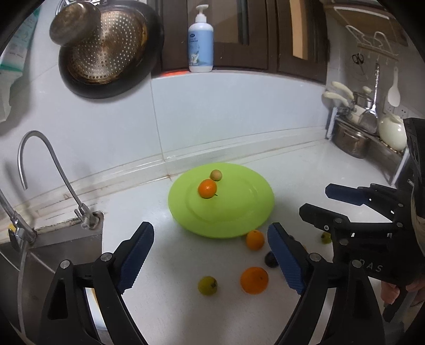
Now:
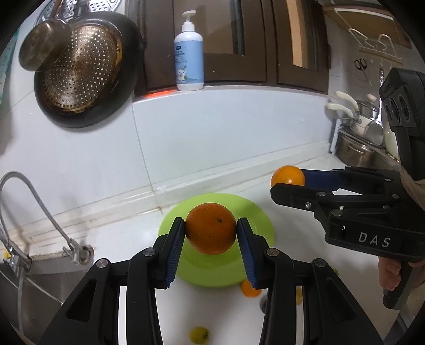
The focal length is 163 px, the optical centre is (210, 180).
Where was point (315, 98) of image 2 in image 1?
[313, 86]
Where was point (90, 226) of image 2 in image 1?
[101, 194]
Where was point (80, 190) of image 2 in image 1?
[94, 157]
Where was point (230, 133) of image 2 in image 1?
[235, 111]
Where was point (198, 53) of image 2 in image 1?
[209, 41]
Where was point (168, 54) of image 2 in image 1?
[182, 41]
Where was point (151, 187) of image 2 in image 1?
[162, 156]
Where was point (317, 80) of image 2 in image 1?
[315, 70]
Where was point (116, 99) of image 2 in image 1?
[138, 74]
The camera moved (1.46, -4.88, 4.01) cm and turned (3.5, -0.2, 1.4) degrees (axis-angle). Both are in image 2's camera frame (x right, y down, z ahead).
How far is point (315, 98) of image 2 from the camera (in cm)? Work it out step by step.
Match in image 1: (313, 86)
Lens distortion: too large to triangulate
Depth by eye ≈ 40.9 cm
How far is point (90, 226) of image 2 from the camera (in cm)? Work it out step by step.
Match in image 1: (101, 194)
Lens distortion: too large to triangulate
Depth by eye ≈ 31.2 cm
